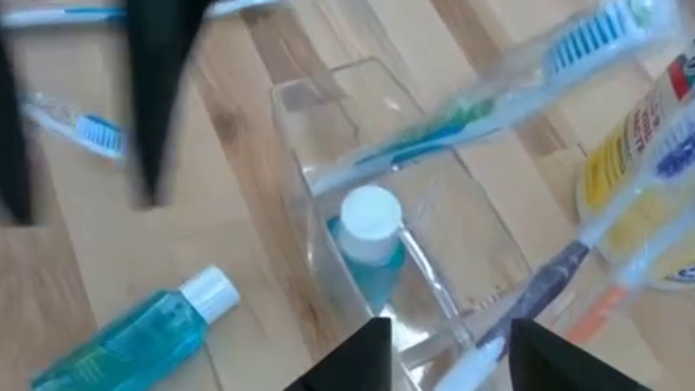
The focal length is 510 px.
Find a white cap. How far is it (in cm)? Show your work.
Location: (209, 291)
Endpoints: (197, 275), (224, 311)
Apparent size = √((224 - 197)² + (311 - 275)²) = 45 px
Actual size ≈ 2.1 cm
Distance = focal length × actual size / apparent size = 510 × 2.1 / 45 = 23.8 cm
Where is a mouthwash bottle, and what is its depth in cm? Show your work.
Location: (143, 344)
Endpoints: (118, 319), (161, 379)
Apparent size = √((161 - 118)² + (379 - 319)²) = 74 px
Actual size ≈ 3.3 cm
Distance = focal length × actual size / apparent size = 510 × 3.3 / 74 = 22.7 cm
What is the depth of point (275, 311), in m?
0.260
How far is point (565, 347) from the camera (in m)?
0.089
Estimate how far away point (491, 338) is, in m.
0.211
